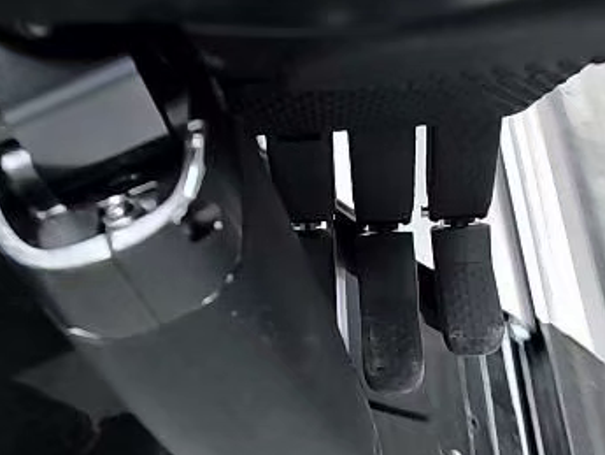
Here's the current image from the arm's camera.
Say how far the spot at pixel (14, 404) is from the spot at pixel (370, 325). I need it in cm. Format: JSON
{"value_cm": 8.6}
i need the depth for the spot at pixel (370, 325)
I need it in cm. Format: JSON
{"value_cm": 13.8}
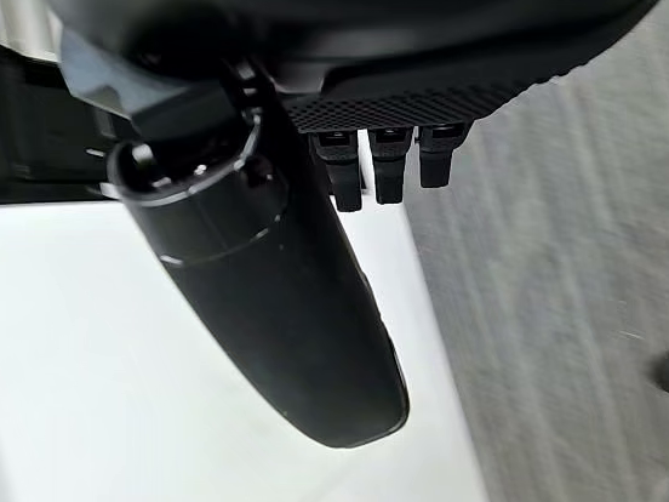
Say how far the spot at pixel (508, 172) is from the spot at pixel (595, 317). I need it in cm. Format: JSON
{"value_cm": 28.7}
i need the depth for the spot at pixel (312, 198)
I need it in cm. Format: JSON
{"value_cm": 6.4}
